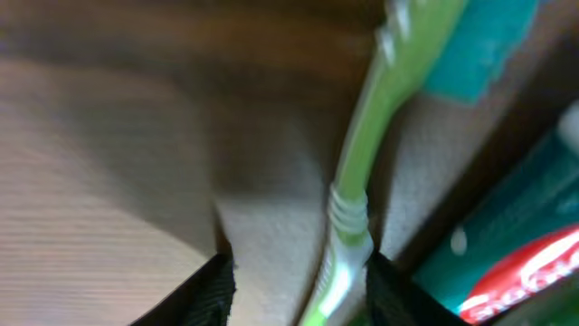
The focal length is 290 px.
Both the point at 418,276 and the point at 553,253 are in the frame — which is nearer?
the point at 553,253

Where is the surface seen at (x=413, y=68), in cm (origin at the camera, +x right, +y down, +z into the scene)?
(2.2, -1.7, 5.3)

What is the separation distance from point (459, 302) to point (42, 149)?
110 millimetres

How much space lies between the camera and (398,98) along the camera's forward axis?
58 mm

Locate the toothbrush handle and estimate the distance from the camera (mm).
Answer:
(363, 155), 66 mm

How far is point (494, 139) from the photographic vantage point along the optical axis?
0.07m

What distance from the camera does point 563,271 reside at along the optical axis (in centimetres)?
6.4

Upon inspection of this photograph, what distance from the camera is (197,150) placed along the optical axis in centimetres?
6.8

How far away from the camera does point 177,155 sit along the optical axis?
0.07 meters

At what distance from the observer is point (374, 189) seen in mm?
75

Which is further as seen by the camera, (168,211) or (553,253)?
(168,211)

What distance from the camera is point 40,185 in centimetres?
7.5

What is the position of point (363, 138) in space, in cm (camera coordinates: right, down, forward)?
(1.6, -0.5, 6.4)

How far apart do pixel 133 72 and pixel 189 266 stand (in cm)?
6.7

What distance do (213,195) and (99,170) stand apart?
28 mm

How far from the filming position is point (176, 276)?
0.10m

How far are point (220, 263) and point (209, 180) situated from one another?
0.03m

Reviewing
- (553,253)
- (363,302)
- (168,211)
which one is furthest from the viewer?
(363,302)
